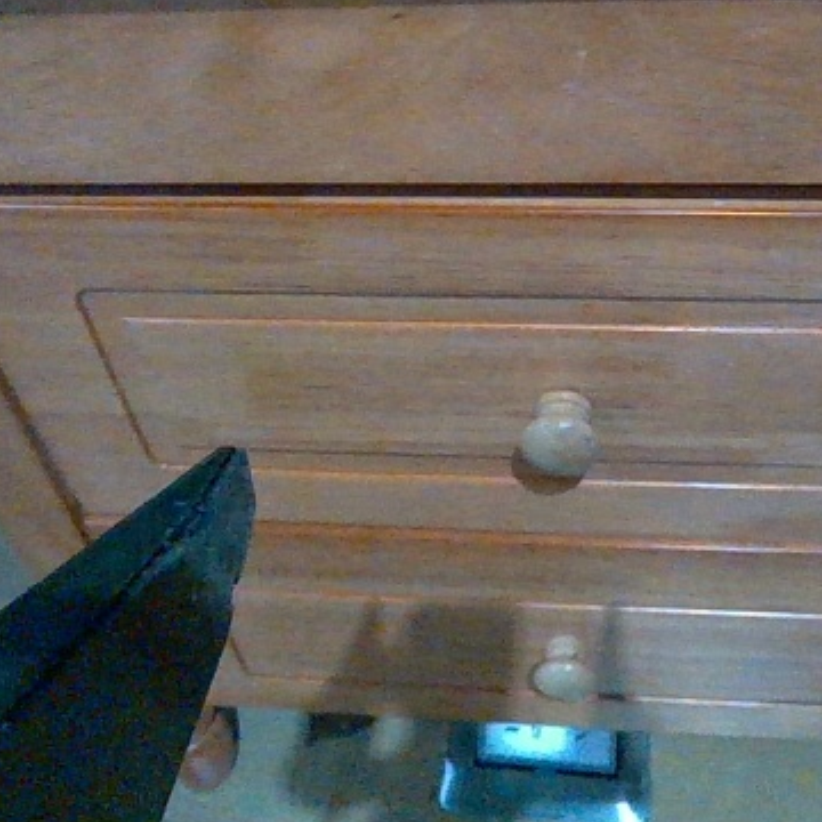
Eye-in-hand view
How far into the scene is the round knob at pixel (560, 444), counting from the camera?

Relative to the camera, the round knob at pixel (560, 444) sits at a depth of 0.272 metres.

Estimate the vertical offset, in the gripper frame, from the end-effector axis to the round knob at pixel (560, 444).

The up/down move of the end effector in its own frame that lines it up with the round knob at pixel (560, 444) is 0.105 metres down.

